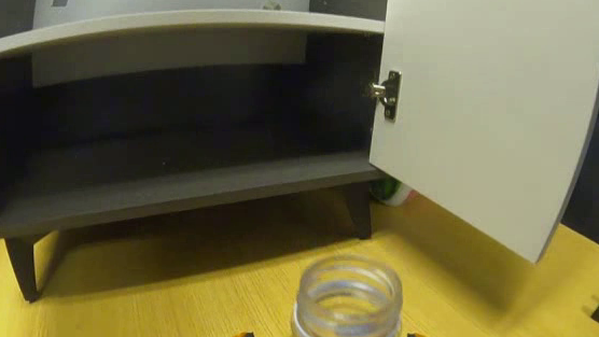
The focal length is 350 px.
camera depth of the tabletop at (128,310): 30.6 cm
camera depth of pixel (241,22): 29.9 cm
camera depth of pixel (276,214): 50.4 cm
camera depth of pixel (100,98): 48.5 cm
